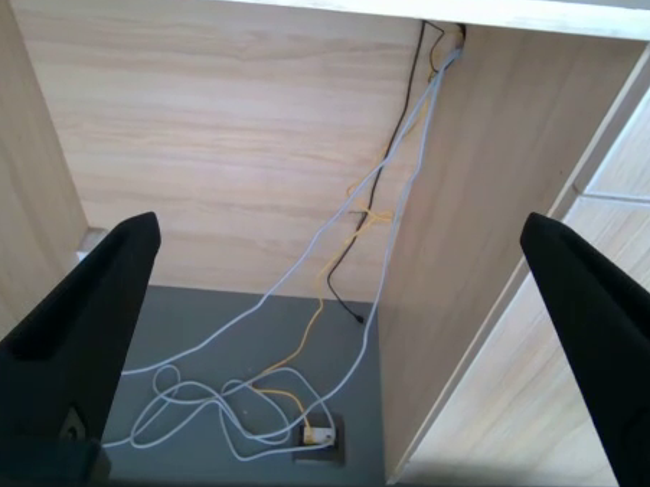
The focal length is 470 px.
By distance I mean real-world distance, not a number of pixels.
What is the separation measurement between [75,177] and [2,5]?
1.154 ft

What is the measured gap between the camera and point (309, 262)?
117.3 cm

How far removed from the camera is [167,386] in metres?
1.08

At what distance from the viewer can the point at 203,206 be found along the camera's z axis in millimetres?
1064

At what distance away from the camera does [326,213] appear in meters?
1.06

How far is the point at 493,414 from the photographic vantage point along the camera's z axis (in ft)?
2.33

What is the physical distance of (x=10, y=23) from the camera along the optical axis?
792mm

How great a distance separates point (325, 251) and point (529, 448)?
569 millimetres

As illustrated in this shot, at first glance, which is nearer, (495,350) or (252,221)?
(495,350)

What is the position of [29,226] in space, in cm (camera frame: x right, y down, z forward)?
(-54.6, -3.0, 89.2)

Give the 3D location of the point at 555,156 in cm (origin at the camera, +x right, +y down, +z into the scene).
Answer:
(21.8, -8.2, 47.3)

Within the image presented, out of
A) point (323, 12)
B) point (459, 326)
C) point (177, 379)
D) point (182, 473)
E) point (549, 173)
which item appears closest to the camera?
point (549, 173)

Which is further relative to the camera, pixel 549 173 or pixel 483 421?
pixel 483 421

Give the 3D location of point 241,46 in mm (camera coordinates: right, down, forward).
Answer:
(-140, -328, 823)

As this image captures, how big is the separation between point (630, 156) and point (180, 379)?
0.98m

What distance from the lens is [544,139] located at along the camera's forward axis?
1.627 ft

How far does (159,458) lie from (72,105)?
718 mm

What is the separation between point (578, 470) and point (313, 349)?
577mm

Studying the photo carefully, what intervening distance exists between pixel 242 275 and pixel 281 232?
0.18m

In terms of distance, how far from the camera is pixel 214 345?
115.7 centimetres

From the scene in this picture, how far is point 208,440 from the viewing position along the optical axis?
1024mm

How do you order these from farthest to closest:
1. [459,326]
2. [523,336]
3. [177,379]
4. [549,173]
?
[177,379]
[459,326]
[523,336]
[549,173]

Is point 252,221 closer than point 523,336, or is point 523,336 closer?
point 523,336
